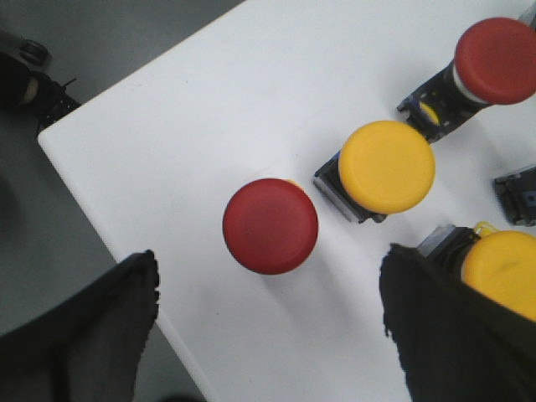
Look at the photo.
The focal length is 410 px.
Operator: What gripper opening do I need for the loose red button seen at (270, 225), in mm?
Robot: Probably around 38 mm.
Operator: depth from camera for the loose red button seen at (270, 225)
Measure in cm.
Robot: The depth is 16 cm.
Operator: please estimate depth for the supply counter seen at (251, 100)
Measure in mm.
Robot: 245 mm from the camera.
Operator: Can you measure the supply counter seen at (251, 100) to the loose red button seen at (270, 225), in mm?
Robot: 108 mm
